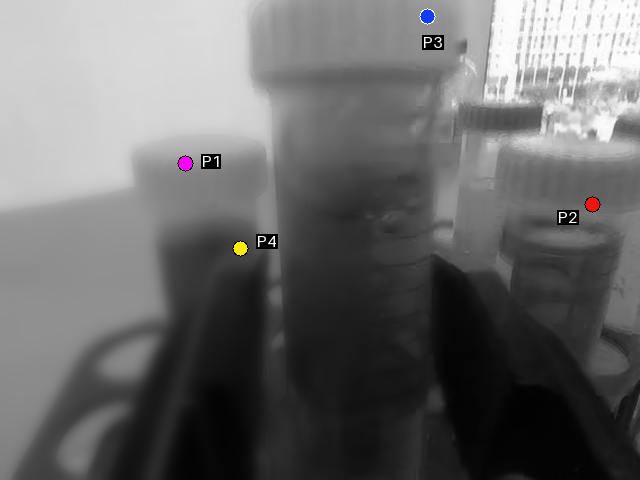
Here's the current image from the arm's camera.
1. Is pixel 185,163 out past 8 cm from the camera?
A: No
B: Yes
B
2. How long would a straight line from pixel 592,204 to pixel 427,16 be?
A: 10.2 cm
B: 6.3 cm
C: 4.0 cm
B
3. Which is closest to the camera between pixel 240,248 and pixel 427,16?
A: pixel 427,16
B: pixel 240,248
A
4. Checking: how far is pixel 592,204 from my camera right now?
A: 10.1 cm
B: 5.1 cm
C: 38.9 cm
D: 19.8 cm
A
